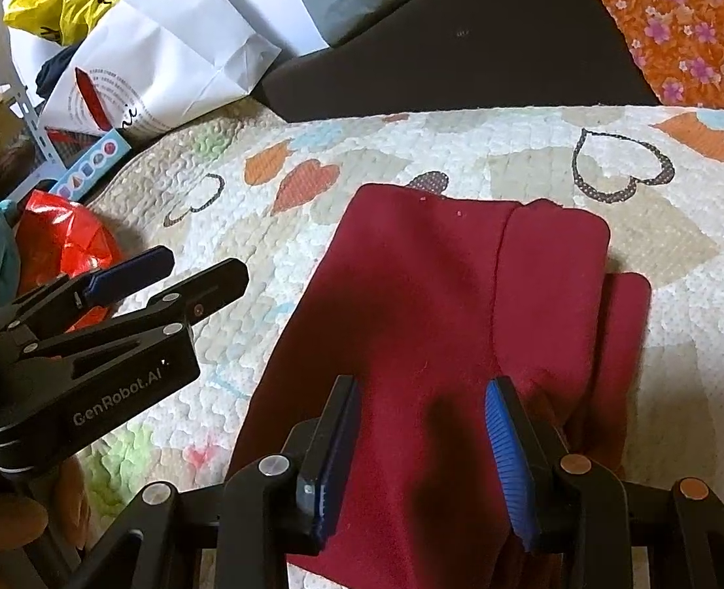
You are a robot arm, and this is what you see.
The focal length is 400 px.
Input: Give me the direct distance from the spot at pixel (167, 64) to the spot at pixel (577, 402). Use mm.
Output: 755 millimetres.
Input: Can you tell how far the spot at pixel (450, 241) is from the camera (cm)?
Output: 24.5 centimetres.
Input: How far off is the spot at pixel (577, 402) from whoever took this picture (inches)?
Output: 6.0 inches.
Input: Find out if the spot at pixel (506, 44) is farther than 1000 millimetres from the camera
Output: No.
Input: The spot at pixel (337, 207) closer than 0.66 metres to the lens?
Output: Yes.
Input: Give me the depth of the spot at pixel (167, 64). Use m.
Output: 0.569 metres.
